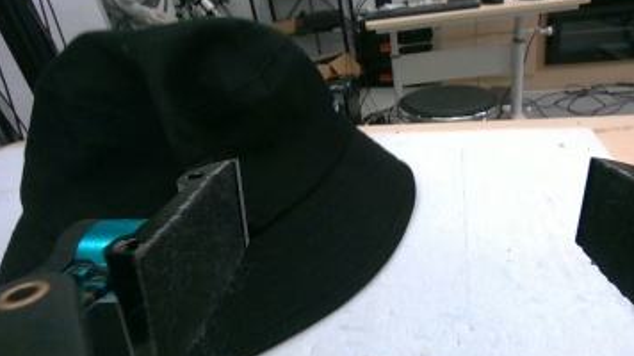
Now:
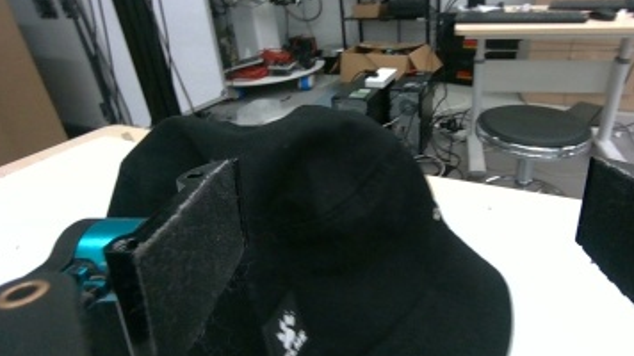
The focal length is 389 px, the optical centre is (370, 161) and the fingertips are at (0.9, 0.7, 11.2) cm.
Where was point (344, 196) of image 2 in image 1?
[247, 80]
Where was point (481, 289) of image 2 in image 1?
[384, 166]
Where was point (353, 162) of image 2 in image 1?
[252, 55]
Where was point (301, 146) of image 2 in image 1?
[201, 39]
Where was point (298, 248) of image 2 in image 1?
[214, 128]
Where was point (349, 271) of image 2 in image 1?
[263, 148]
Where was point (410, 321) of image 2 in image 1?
[323, 188]
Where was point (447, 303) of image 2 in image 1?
[355, 175]
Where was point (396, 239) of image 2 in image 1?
[301, 121]
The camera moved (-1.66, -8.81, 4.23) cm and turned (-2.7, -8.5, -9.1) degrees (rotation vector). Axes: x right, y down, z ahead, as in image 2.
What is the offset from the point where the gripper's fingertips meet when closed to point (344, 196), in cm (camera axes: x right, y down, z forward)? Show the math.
Match in image 1: (247, 80)
Lens distortion: small
Without the rotation = (247, 80) rotated by (2.7, 8.5, 9.1) degrees = (322, 50)
Shift in y = 50 - 196 = -146 px
Pixels from centre = 50 - 161 = -111 px
Depth = (focal length · move down - pixels from centre · move ahead) / shift = (389 · (-8.81) - (-111) · 4.23) / (-146) = (-3427.09 - (-469.53)) / (-146) = -2957.56 / (-146) = 20.3 cm
Right of the camera = (x - centre x) · depth / focal length = (344 - 370) · 20.3 / 389 = -1.4 cm
Down from the camera = (y - centre y) · depth / focal length = (196 - 161) · 20.3 / 389 = 1.8 cm
Offset = (right, down, depth) - fingertips = (-1.4, 1.8, 20.3) - (0.9, 0.7, 11.2) = (-2.3, 1.1, 9.1) cm
Between the fingers? no
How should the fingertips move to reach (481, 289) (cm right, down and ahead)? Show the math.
Match in image 1: (384, 166)
Lens distortion: small
Without the rotation = (384, 166) rotated by (2.7, 8.5, 9.1) degrees = (443, 154)
Shift in y = 154 - 289 = -135 px
Pixels from centre = 154 - 161 = -7 px
Depth = (focal length · move down - pixels from centre · move ahead) / shift = (389 · (-8.81) - (-7) · 4.23) / (-135) = (-3427.09 - (-29.61)) / (-135) = -3397.48 / (-135) = 25.2 cm
Right of the camera = (x - centre x) · depth / focal length = (481 - 370) · 25.2 / 389 = 7.2 cm
Down from the camera = (y - centre y) · depth / focal length = (289 - 161) · 25.2 / 389 = 8.3 cm
Offset = (right, down, depth) - fingertips = (7.2, 8.3, 25.2) - (0.9, 0.7, 11.2) = (6.3, 7.6, 14.0) cm
Between the fingers? no
